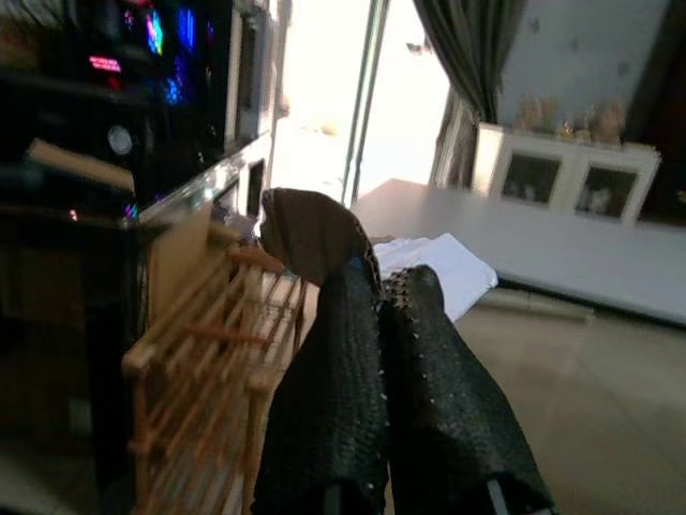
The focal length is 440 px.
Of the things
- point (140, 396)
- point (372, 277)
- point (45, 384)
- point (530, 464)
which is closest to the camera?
point (530, 464)

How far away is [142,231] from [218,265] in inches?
13.92

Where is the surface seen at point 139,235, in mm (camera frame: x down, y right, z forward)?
(-31, -334, 704)

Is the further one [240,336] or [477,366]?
[240,336]

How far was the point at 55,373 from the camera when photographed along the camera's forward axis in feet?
2.967

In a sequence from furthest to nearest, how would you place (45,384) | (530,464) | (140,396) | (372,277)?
1. (45,384)
2. (140,396)
3. (372,277)
4. (530,464)

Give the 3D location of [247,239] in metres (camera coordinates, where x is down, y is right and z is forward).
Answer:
(-0.044, -0.297, 1.332)

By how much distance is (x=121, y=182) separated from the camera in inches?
29.95

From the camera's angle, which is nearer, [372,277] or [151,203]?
[372,277]

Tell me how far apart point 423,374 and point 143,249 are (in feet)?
2.499

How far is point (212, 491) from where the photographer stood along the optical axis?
968mm

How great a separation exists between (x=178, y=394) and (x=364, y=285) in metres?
0.915

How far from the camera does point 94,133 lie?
891 millimetres

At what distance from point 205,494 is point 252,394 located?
16.11 inches

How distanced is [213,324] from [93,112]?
513 millimetres

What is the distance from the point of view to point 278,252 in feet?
0.451

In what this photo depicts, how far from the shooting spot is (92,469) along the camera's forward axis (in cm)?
96.5

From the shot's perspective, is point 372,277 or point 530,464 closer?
point 530,464

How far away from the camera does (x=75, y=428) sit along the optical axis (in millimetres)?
955

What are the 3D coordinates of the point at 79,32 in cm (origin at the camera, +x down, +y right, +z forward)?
(-57.4, -68.3, 110.9)

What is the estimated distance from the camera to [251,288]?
1.004m

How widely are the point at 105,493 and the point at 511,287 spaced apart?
2.751 feet

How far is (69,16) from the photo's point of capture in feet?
3.541
